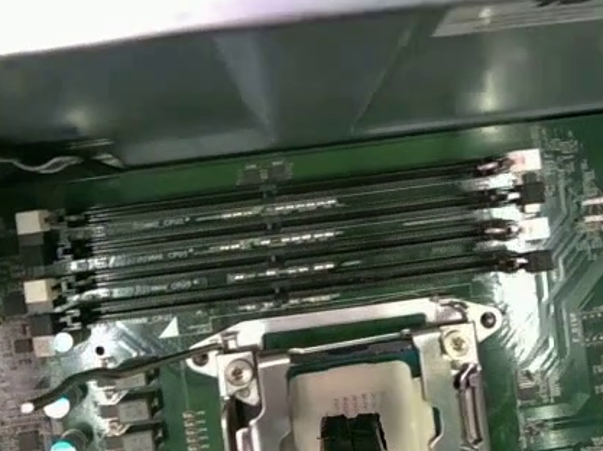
**What depth would a depth sensor at the camera report for the cpu @ <336, 391> (centimetres)? Just the number.**
18.0

**How far does the point at <324, 350> lie from the point of view of this shot (centimetres)? Just the number.**
18.3

**Of the point at <224, 375> and the point at <350, 106>, is the latter farther from the camera?**
no

**How far is it from the cpu @ <336, 391> over to the point at <350, 106> (centimetres)? Just the number.**
9.2

**The point at <28, 195> — depth (centimetres)? Just the number.**
18.6

**Looking at this photo, what's the depth of the point at <129, 233> (centimetres)? Just the number.**
18.5

**Let me know the depth of the point at <472, 252>. Report lengths in centimetres. Just the number.**
18.5

**How far is the point at <418, 418> from where the picture was taken (centimetres)? Just the number.**
18.1

